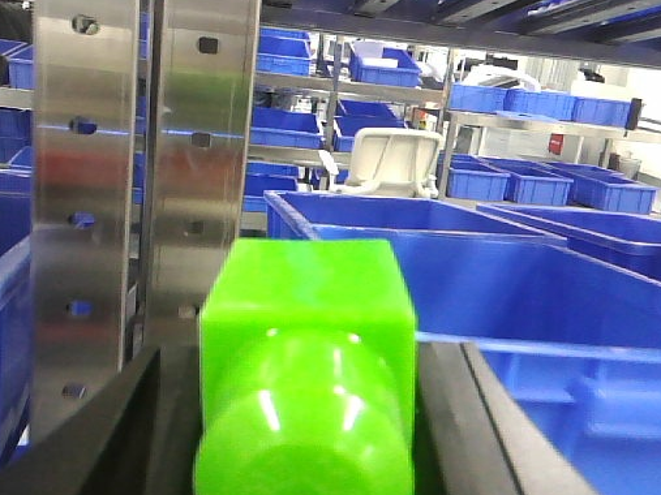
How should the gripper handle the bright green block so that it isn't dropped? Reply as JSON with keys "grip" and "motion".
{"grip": "hold it firmly by two opposite sides", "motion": "move smoothly and lower it before letting go"}

Which is further into the scene, the spot at 440,209 or the open blue plastic bin at 574,297?
the spot at 440,209

How far away from the viewer does the small bright green plastic brick at 307,362 sit?
approximately 8.9 centimeters

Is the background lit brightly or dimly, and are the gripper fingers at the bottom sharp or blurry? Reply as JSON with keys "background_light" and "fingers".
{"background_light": "bright", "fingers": "blurry"}

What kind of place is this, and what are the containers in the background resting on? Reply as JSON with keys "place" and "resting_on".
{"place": "an indoor storage or work area", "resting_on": "shelves"}

What depth does the camera see the spot at 80,282 at?
approximately 32.4 centimeters

what is distance of the spot at 327,215 to the camera
approximately 113.3 centimeters

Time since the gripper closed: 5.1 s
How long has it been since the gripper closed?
It has been 5.1 s since the gripper closed.

